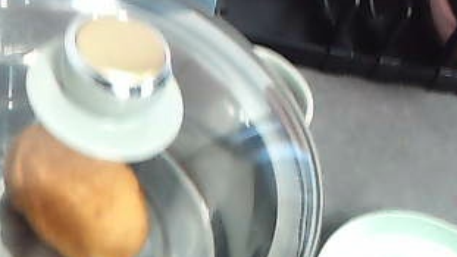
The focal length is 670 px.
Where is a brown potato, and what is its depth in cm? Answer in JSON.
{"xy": [83, 201], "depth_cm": 34.9}
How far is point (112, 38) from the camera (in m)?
0.281
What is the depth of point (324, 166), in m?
0.565
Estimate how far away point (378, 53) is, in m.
0.626
